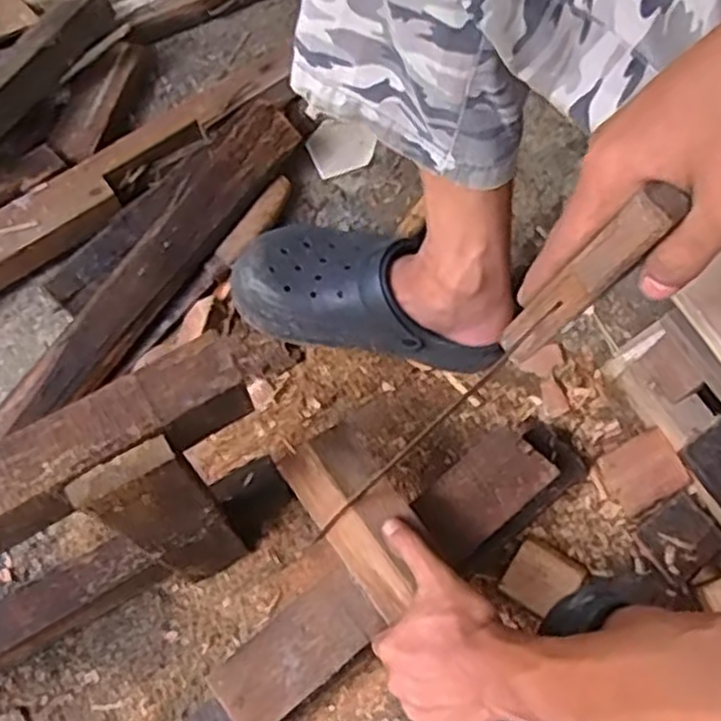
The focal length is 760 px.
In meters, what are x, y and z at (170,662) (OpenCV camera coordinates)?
(-0.172, 0.275, 0.692)

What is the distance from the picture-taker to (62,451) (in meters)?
0.424

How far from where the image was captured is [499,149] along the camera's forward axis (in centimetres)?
56.7

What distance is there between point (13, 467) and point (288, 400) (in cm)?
36.4

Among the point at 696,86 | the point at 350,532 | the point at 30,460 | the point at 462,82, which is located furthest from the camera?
the point at 350,532

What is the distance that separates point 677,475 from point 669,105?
1.577ft

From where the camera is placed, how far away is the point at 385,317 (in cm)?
70.0

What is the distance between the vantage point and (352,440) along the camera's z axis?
1.963 feet

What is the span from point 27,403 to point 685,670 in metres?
0.616

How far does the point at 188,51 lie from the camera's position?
3.126ft

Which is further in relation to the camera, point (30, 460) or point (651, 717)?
point (30, 460)

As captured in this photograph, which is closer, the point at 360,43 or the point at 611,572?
the point at 360,43

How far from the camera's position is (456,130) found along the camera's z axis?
548mm

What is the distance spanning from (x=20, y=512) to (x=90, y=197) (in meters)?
0.473

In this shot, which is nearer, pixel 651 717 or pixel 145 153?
pixel 651 717

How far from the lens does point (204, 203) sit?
0.779 metres

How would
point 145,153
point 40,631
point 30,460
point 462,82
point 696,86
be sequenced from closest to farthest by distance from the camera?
point 696,86
point 30,460
point 462,82
point 40,631
point 145,153

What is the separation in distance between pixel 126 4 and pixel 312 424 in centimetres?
59.6

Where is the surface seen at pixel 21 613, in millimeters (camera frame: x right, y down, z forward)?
(-284, 212, 638)

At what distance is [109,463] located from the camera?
1.379ft

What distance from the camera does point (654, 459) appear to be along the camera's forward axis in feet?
2.318

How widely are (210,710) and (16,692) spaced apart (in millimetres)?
195

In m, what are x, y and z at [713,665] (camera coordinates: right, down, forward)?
(0.137, 0.119, 0.296)
